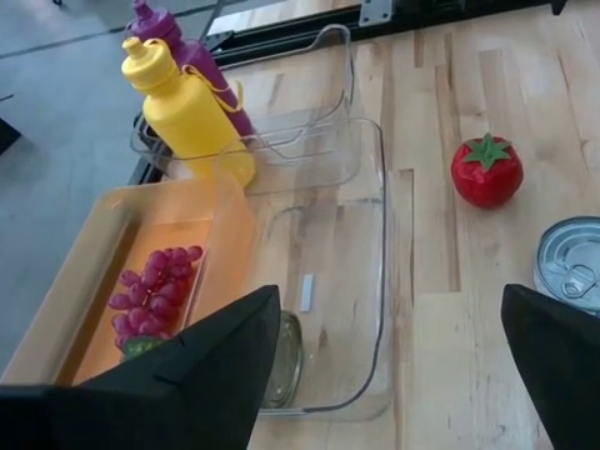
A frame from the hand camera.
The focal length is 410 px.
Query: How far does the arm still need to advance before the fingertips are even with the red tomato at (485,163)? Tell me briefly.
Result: 26.9 cm or so.
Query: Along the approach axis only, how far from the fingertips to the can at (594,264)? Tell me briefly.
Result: 19.8 cm more.
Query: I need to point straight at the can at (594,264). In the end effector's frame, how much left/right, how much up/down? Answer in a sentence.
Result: The gripper should go 17.9 cm to the right and 8.2 cm down.
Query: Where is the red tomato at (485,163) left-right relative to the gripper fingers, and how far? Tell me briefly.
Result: 10.5 cm to the right, approximately.
